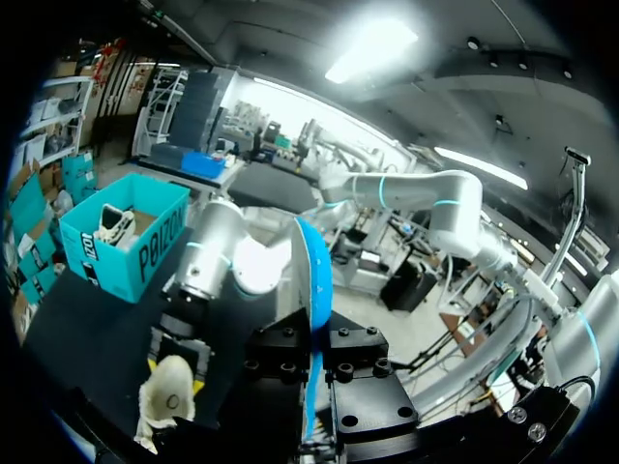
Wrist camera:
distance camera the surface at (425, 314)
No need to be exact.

Roughly 239 cm

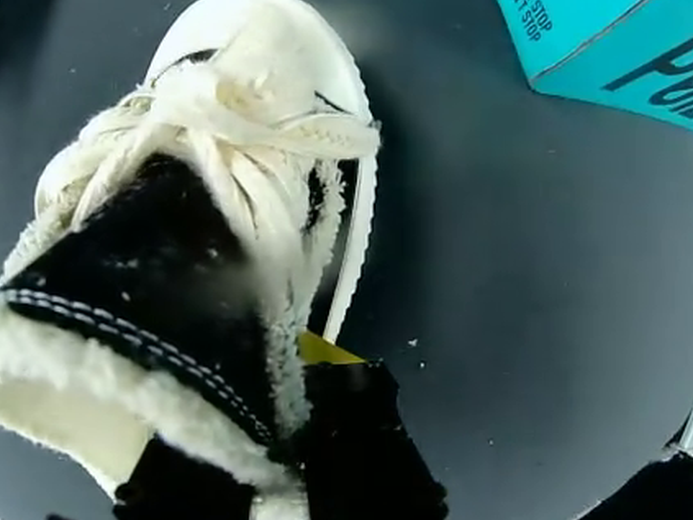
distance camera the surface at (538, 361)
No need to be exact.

Roughly 18 cm

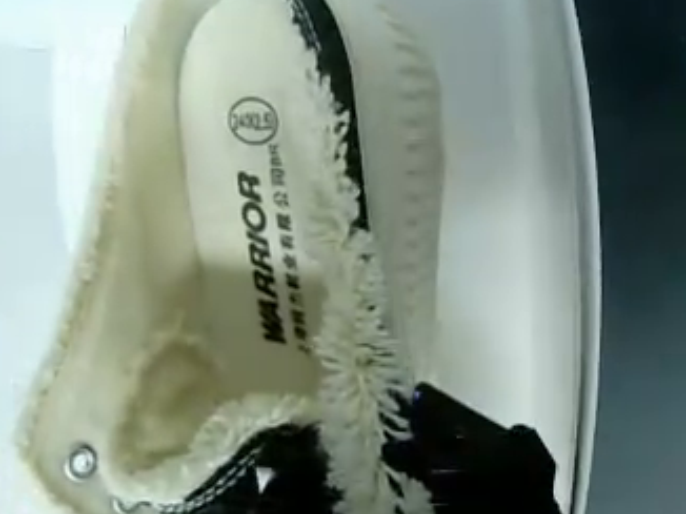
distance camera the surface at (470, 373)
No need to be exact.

Roughly 19 cm

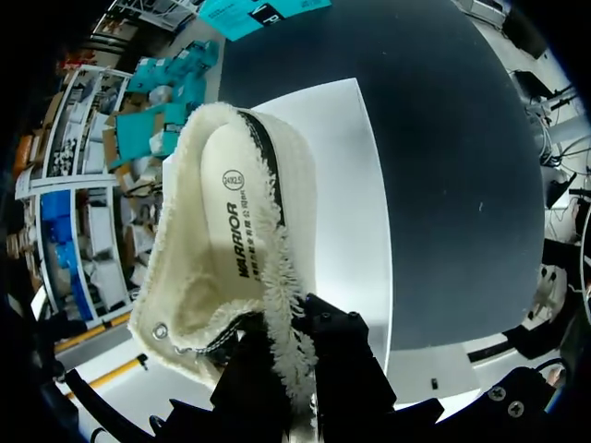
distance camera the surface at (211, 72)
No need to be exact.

Roughly 126 cm

